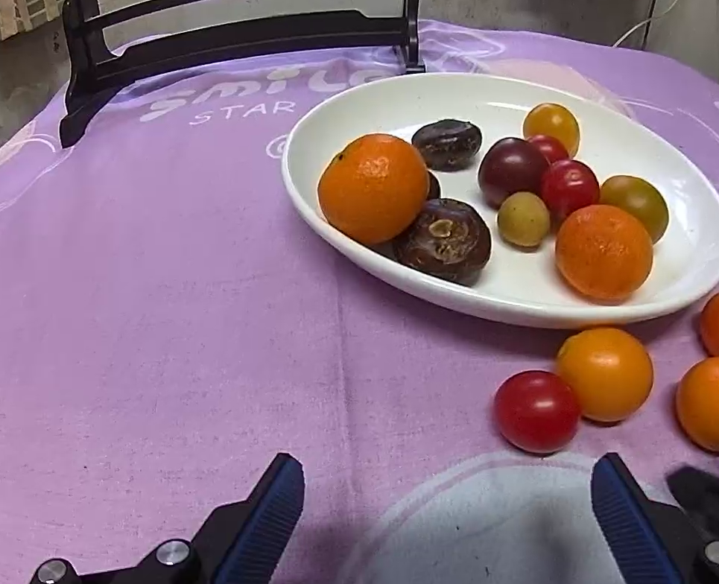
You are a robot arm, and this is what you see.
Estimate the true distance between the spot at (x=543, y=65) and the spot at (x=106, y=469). 47.6 cm
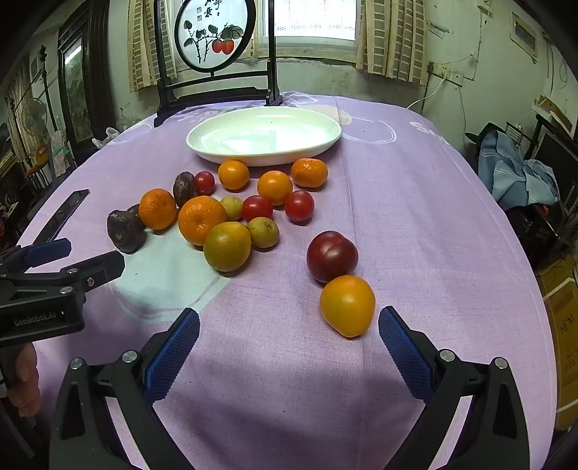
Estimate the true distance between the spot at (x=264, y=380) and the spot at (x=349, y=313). 6.9 cm
